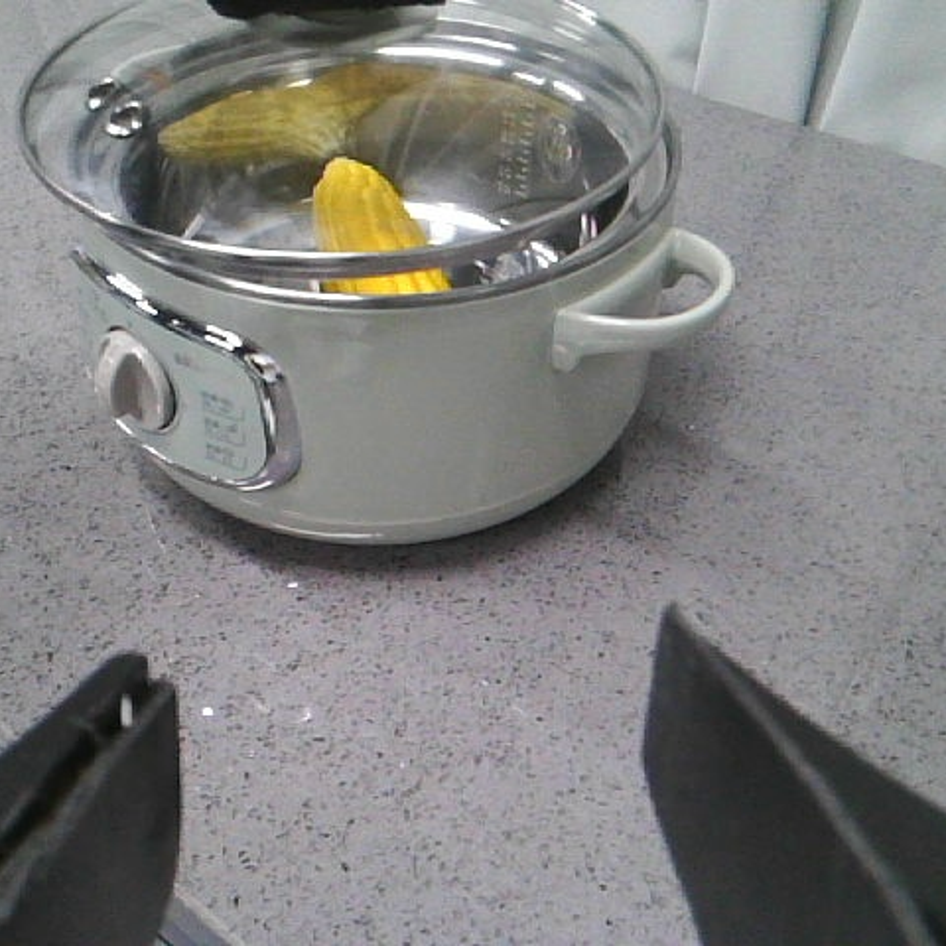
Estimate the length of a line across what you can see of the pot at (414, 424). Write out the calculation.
True size ≈ 23.4 cm
Opposite edges: (77, 271), (734, 271)
Size in the image = 734 - 77 = 657 px
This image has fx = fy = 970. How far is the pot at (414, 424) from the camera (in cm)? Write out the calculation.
Depth = focal length · true size / size in the image = 970 · 23.4 / 657 = 34.5 cm
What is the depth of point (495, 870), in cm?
31.1
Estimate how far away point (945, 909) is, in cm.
6.3
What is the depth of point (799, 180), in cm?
62.7
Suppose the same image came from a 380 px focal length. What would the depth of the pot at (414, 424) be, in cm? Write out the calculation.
Depth = focal length · true size / size in the image = 380 · 23.4 / 657 = 13.5 cm
